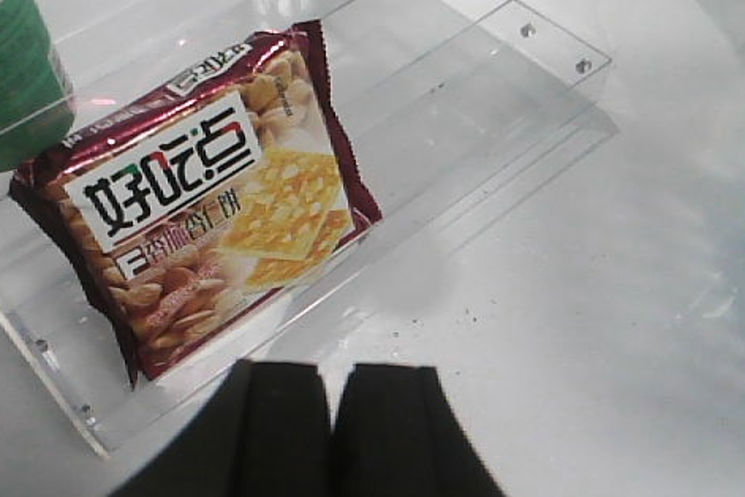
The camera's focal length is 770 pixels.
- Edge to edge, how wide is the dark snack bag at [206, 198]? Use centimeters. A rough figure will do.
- 13 centimeters
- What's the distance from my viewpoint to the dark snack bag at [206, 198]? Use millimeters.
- 331 millimeters
